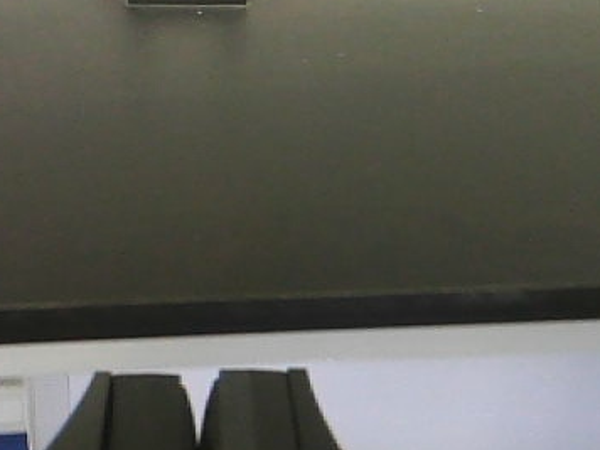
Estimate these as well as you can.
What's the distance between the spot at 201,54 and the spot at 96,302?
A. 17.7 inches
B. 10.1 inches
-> A
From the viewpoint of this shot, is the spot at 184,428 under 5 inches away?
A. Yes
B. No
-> A
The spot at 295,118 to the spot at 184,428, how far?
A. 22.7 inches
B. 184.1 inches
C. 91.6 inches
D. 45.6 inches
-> A
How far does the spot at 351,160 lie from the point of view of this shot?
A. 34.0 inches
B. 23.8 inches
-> B
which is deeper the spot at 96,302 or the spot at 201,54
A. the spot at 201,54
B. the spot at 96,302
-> A
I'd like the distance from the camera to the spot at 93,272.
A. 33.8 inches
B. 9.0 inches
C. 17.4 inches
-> C
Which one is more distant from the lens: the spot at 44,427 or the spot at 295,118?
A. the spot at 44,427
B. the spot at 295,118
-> B
